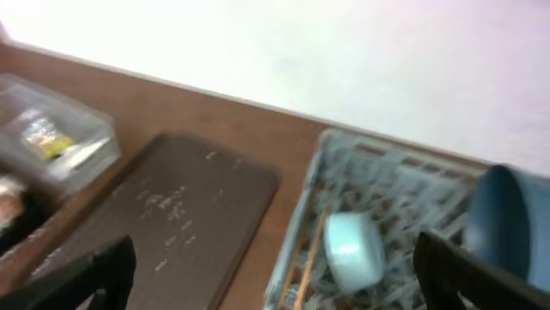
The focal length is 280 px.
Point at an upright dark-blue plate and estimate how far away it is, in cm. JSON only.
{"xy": [507, 228], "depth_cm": 41.3}
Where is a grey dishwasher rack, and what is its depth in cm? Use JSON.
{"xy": [404, 185], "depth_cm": 57.1}
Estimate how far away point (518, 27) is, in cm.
47.7
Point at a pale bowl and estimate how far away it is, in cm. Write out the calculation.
Pixel: (352, 250)
Endpoints: (342, 212), (366, 287)
Size in pixels = √((366 - 342)² + (287 - 212)²) = 79 px
Real size ≈ 10.8 cm
Distance from the camera = focal length · real size / size in pixels = 280 · 10.8 / 79 = 38.3 cm
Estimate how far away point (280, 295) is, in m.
0.407
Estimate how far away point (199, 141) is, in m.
0.643
